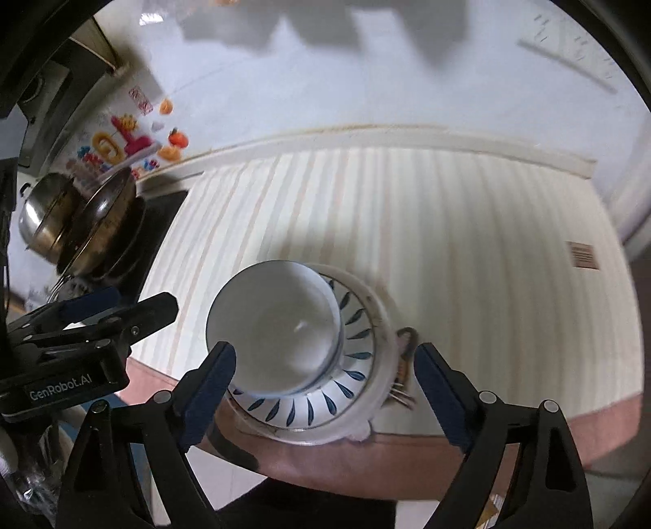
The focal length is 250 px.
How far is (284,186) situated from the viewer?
422mm

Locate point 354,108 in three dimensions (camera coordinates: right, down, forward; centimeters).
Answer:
(5.2, -29.6, 36.7)

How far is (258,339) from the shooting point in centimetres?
19.6

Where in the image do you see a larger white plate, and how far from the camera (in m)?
(379,366), 0.229 m

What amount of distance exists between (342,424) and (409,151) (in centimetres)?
43.9

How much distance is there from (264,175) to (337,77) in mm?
231

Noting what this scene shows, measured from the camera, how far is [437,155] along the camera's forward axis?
38.3 cm

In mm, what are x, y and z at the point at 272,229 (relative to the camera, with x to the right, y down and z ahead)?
(-81, -75, 384)

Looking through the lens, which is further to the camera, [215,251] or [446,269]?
[215,251]

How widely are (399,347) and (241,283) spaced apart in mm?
186

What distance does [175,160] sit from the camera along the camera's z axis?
50.9 centimetres

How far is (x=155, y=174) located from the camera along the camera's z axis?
535mm

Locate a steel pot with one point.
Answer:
[45, 212]

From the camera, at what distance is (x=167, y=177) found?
0.54 meters

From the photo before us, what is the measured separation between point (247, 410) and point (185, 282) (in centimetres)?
25.1

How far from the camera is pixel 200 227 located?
433mm

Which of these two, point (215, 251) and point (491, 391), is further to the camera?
point (215, 251)

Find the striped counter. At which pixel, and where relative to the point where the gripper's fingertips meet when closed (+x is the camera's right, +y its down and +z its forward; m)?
[468,265], offset (0.187, -0.052, 0.161)

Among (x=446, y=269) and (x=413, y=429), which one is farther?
(x=446, y=269)

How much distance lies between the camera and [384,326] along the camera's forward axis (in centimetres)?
24.4
